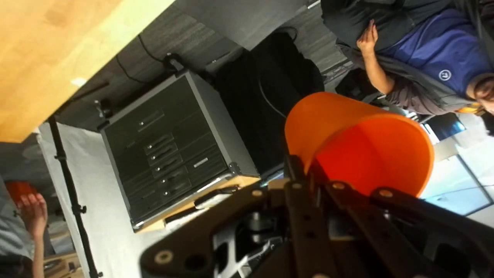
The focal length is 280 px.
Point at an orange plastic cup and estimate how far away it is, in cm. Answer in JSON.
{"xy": [369, 146], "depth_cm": 20.7}
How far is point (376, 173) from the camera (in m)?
0.200
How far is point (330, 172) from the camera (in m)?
0.219
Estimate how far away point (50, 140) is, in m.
1.551
